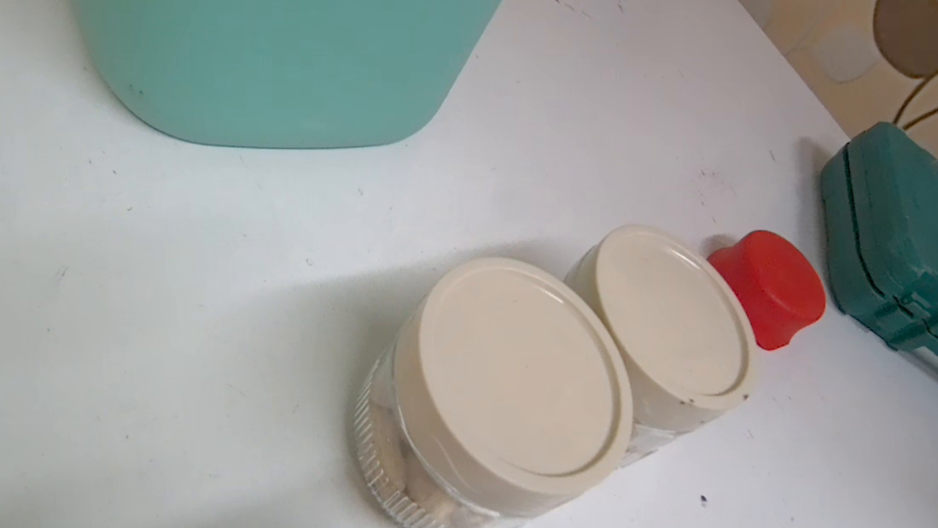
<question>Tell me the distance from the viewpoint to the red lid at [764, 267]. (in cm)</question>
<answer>34.9 cm or so.</answer>
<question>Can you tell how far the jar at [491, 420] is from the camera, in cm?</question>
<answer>I'd say 17.1 cm.</answer>
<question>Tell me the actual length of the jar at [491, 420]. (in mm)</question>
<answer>close to 99 mm</answer>
